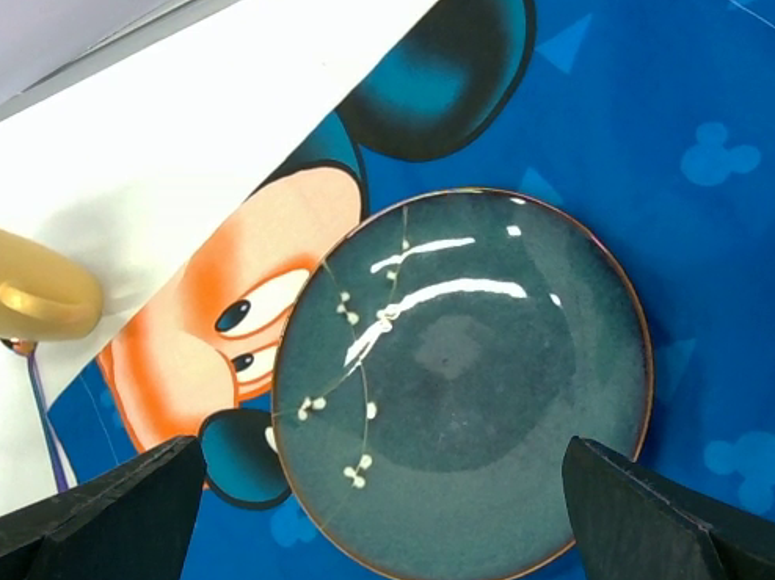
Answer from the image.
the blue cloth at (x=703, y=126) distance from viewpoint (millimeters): 308
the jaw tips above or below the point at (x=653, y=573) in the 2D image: above
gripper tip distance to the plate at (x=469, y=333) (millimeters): 204
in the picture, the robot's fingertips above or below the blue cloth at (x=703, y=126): below
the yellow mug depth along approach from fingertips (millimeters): 242
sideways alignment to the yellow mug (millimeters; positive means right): -251
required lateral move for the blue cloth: right
